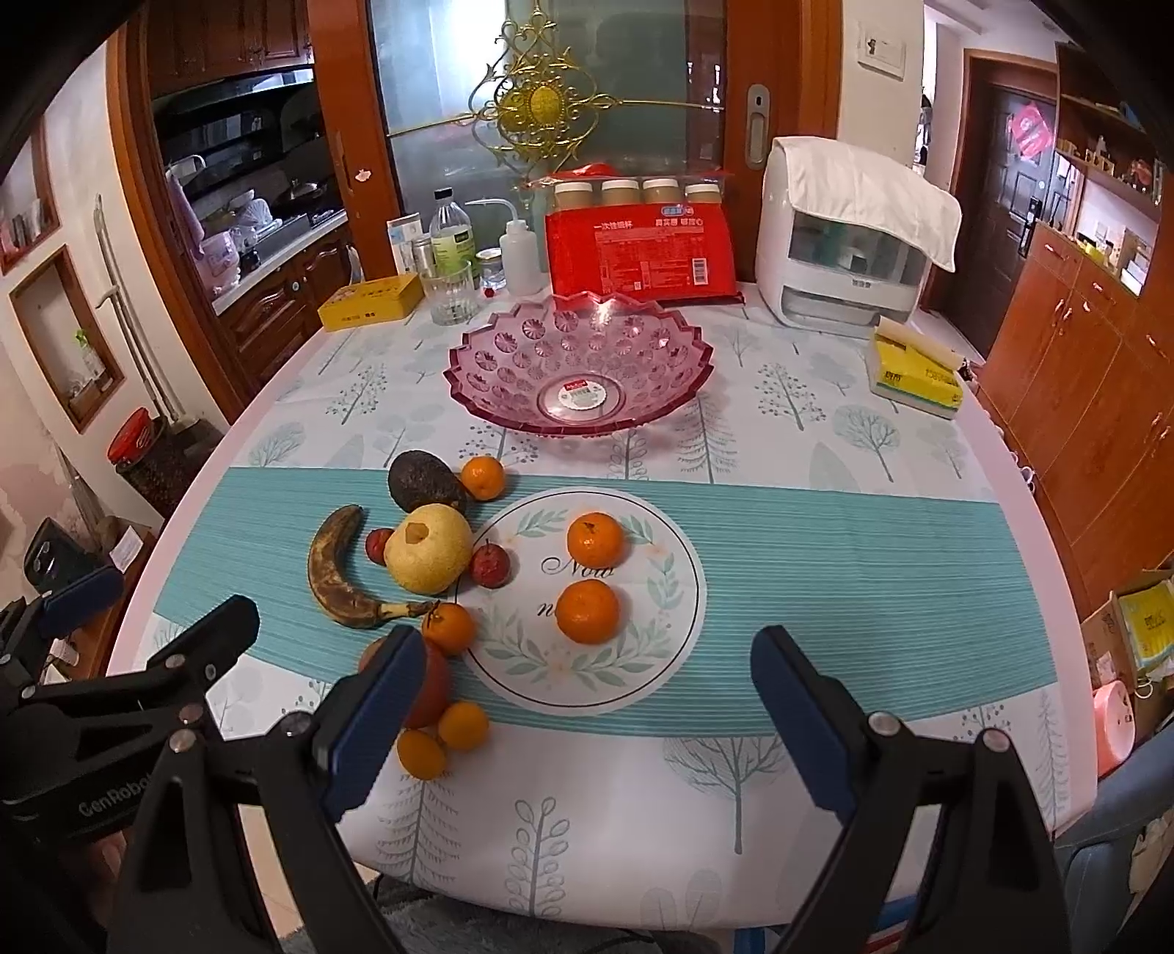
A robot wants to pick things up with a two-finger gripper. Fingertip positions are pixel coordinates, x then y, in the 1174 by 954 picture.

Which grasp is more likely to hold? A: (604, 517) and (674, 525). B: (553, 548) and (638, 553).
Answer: B

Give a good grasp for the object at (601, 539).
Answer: [[556, 552], [635, 547]]

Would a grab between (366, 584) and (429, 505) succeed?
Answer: No

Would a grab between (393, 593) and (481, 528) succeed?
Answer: Yes

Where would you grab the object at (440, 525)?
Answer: [[395, 591], [475, 525]]

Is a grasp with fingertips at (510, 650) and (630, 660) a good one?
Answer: No

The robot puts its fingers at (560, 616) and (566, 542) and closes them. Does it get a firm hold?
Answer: No

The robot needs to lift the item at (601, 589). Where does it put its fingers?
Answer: [[544, 625], [632, 614]]

